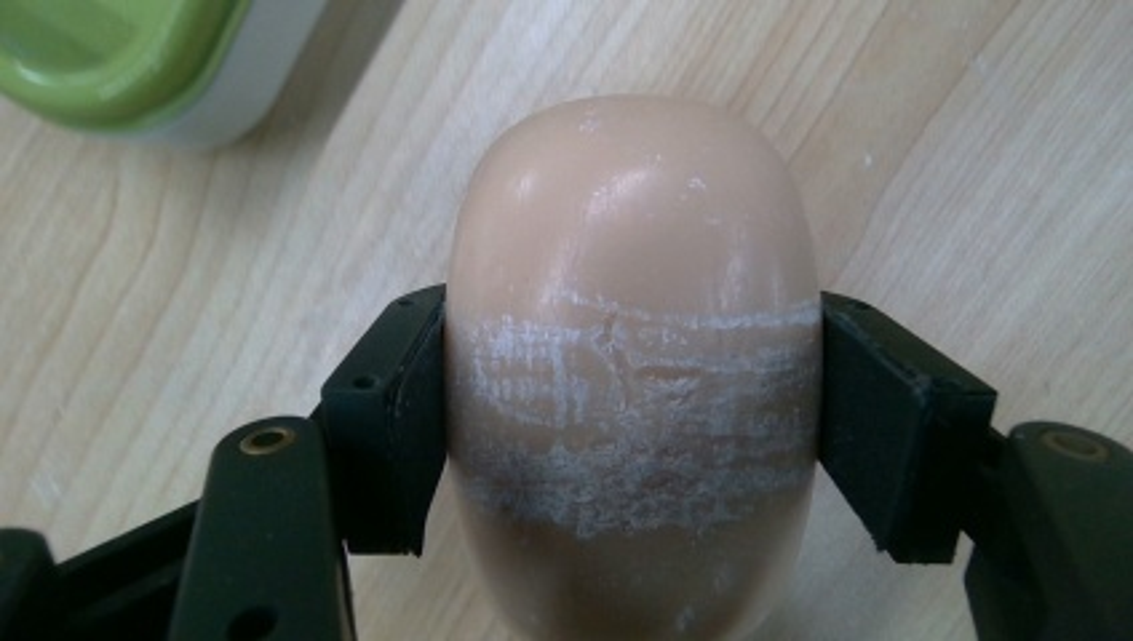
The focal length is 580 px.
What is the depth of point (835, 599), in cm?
13.1
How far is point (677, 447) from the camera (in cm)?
6.8
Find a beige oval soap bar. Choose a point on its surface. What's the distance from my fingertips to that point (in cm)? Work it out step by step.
Where the fingertips would meet: at (618, 331), depth ≈ 11.2 cm
Beige oval soap bar: at (634, 313), depth ≈ 6.5 cm
Ahead = object depth - fingertip depth = 6.5 - 11.2 = -4.7 cm
Right of the fingertips ≈ -0.2 cm
Down from the fingertips ≈ -0.3 cm
Total distance = √(ahead² + right² + down²) = √((-4.7)² + (-0.2)² + (-0.3)²) = 4.7 cm
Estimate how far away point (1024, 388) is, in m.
0.12
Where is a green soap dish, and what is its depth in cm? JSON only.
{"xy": [156, 70], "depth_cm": 8.6}
